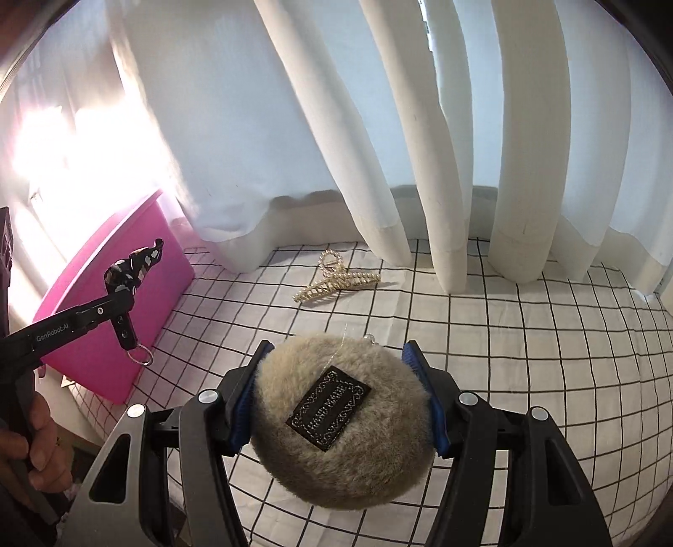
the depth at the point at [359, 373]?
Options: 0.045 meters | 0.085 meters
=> 0.085 meters
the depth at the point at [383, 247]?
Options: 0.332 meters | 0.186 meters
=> 0.332 meters
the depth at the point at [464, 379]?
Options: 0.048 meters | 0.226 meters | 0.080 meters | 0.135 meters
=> 0.226 meters
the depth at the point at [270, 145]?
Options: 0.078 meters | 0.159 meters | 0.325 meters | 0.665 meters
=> 0.325 meters
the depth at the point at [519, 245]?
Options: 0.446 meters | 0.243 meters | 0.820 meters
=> 0.243 meters
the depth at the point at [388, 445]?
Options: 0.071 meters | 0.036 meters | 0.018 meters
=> 0.071 meters
